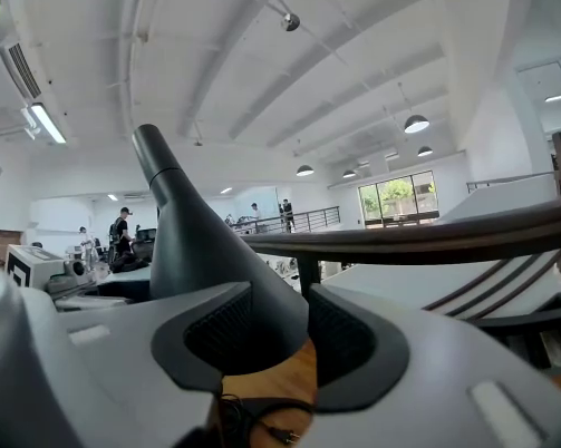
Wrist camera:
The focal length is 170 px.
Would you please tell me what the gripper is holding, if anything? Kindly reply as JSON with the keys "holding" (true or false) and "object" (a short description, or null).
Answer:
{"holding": true, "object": "dark grey cone-shaped object with a narrow tubular end"}
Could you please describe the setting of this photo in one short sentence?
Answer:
It is a large, bright indoor space with white walls and a high white ceiling.
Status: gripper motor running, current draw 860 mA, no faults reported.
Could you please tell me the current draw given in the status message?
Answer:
860 mA
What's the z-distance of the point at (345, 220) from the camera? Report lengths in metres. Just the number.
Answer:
6.98
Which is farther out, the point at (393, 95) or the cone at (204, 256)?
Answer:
point at (393, 95)
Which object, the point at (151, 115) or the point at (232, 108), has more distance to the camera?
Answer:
point at (232, 108)
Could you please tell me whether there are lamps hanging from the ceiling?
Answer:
Yes, there are hanging lamps.
